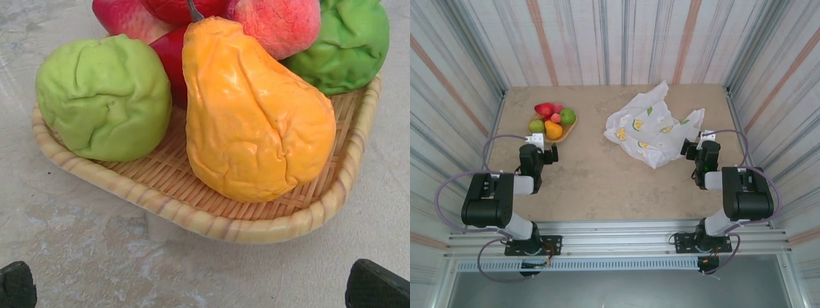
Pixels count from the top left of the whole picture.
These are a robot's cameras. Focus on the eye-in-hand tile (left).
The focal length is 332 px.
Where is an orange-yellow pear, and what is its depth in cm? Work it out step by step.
Position in the image: (253, 114)
Edges: (256, 40), (264, 202)
Size in the image = sqrt((264 - 256)^2 + (202 - 40)^2) = 162 px
Physical size: about 7.0 cm
Depth = focal length * physical size / size in the image = 332 * 7.0 / 162 = 14.3 cm
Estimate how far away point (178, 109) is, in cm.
21.6
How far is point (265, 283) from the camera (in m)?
0.16
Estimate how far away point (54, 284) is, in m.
0.16
